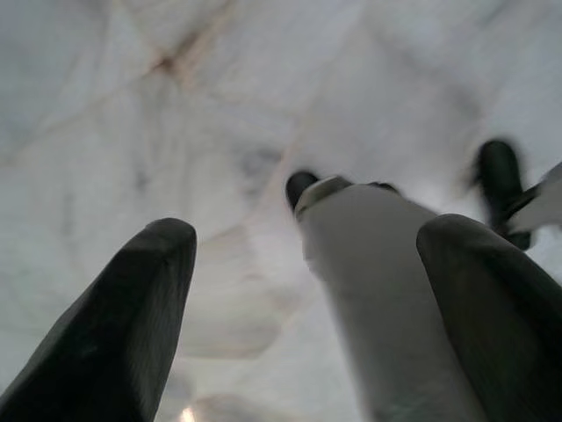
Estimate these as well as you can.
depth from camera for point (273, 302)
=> 68.0 centimeters.
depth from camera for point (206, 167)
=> 64.1 centimeters.
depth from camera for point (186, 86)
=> 62.1 centimeters.
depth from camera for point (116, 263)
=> 7.0 centimeters.
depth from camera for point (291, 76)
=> 60.8 centimeters.
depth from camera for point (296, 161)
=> 63.2 centimeters.
